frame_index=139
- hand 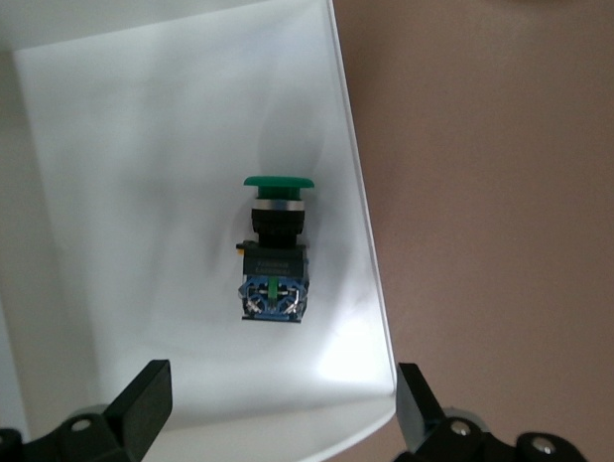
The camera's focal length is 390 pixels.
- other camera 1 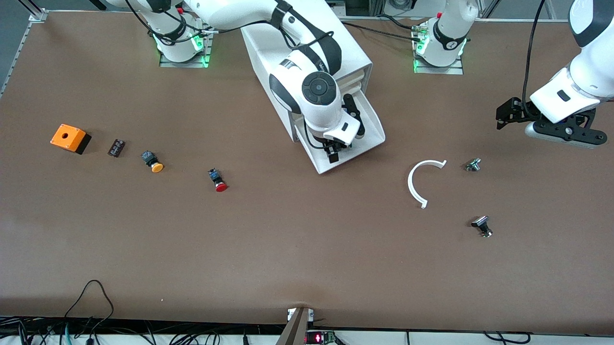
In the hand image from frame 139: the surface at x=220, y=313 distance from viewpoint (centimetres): 24.6
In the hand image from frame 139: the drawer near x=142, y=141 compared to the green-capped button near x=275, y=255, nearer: green-capped button
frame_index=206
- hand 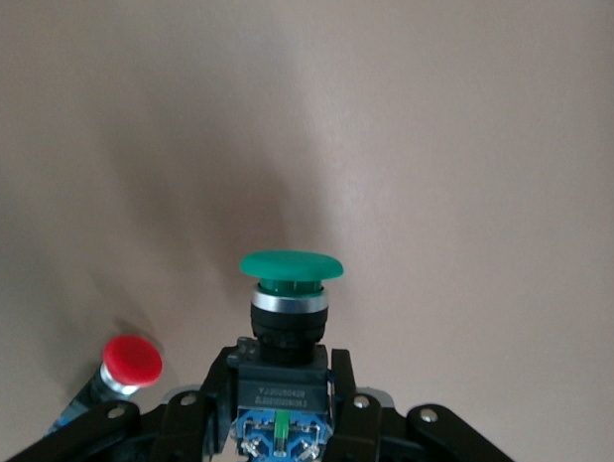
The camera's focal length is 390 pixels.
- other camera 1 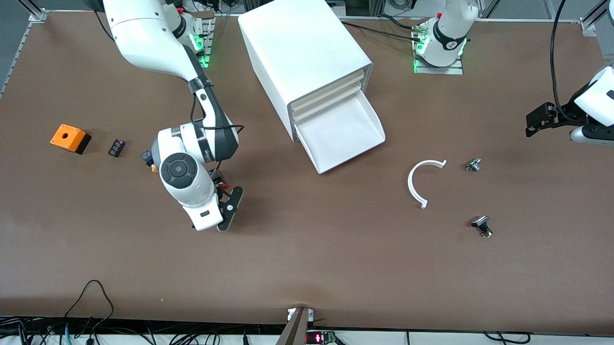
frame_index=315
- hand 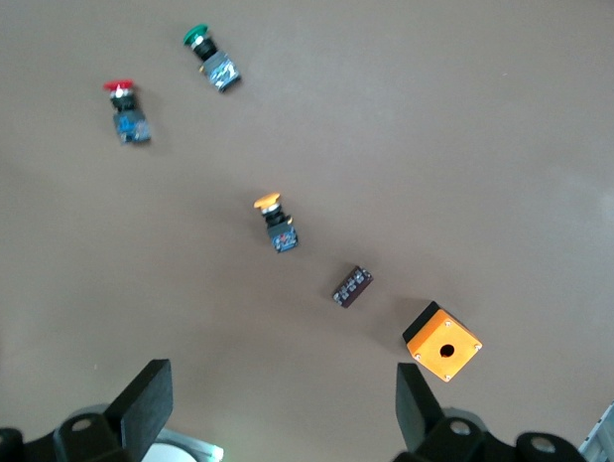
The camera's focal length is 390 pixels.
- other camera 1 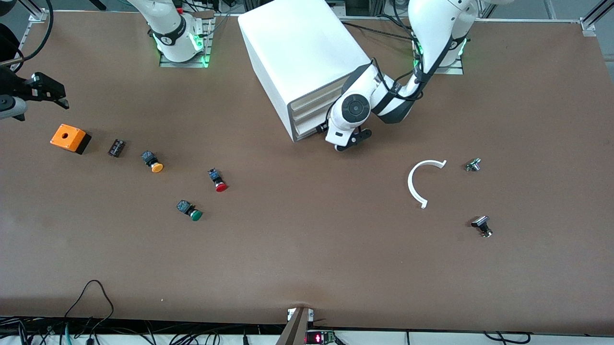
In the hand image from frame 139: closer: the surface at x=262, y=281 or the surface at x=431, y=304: surface at x=262, y=281
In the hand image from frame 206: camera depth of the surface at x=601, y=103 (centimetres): 25.3
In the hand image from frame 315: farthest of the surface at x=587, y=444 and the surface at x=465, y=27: surface at x=587, y=444
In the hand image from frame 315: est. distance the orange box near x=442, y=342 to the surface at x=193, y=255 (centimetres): 38.7
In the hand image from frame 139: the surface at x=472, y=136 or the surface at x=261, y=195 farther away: surface at x=472, y=136
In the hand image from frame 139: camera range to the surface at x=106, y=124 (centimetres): 24.4
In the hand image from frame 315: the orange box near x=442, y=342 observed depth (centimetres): 54.5
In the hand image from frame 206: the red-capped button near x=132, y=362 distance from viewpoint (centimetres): 24.0
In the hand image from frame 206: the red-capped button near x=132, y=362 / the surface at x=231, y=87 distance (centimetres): 18.2
